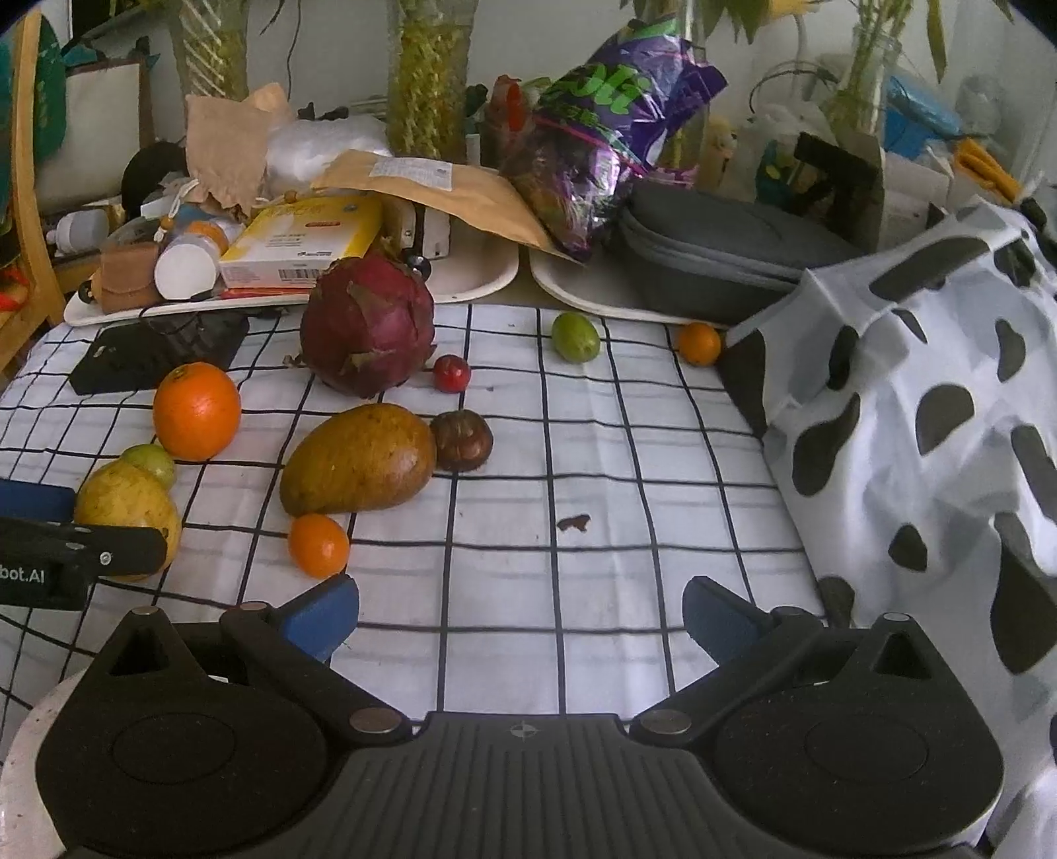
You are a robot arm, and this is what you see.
Which side edge of the image is the small orange fruit at [699, 344] not nearer to than the brown mango, right or left?
left
Considering only the small orange fruit at [699, 344] and the brown mango, is the brown mango in the foreground or the background?
the foreground
If the photo were rotated 90 degrees counterclockwise, would the dark round fruit at [461, 440] appear above or below the small orange fruit at [699, 344]?
below
Claim one: the green fruit at [575, 336] is bigger than the dragon fruit at [368, 326]. Claim two: the dragon fruit at [368, 326] is bigger than the green fruit at [575, 336]. Which claim is true, claim one or claim two?
claim two
Pushing the brown mango from its left side in the image, would it travel toward the edge or the middle of the photo?
the middle
